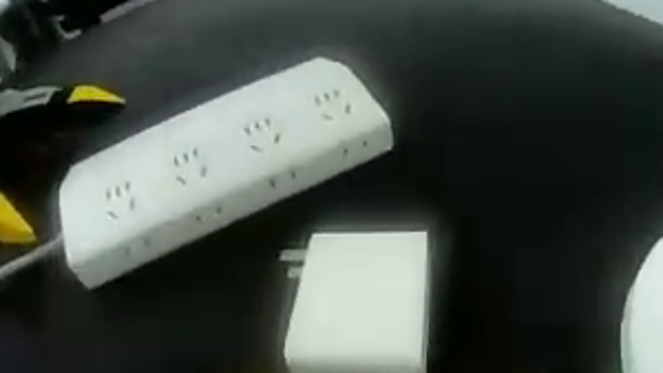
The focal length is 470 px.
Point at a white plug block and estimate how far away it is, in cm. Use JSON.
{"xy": [356, 334], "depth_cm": 16.4}
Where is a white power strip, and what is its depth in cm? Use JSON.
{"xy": [297, 126], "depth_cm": 26.0}
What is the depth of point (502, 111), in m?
0.300
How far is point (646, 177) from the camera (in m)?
0.241
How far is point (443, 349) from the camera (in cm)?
18.3
